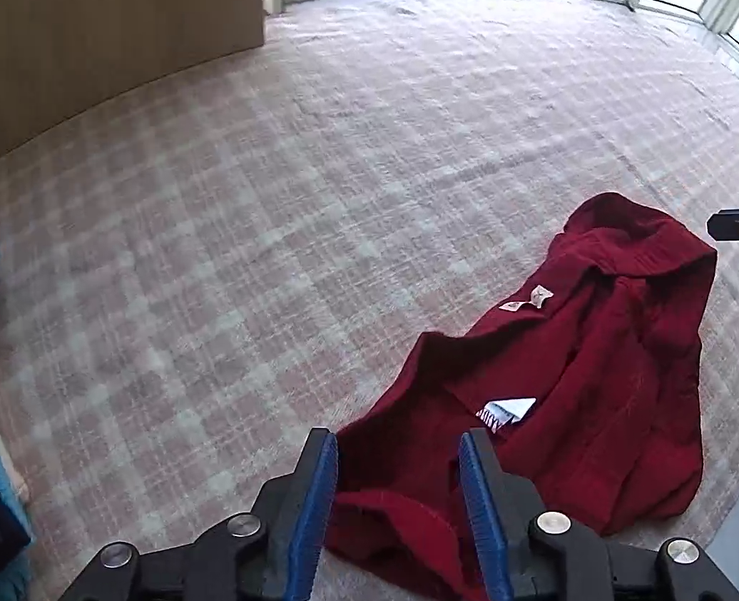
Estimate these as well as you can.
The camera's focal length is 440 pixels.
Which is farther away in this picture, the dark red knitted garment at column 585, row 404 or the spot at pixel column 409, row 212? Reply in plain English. That would be the spot at pixel column 409, row 212.
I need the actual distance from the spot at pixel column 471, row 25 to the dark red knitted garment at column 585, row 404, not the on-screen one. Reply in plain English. They're about 48 cm apart.
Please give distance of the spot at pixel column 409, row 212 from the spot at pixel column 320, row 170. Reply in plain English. The distance is about 7 cm.
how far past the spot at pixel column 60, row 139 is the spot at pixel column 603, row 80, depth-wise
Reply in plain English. 13 cm farther.
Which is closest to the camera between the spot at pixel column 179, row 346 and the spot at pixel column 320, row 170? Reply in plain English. Going with the spot at pixel column 179, row 346.
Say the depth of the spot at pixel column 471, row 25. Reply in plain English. 47 cm from the camera.
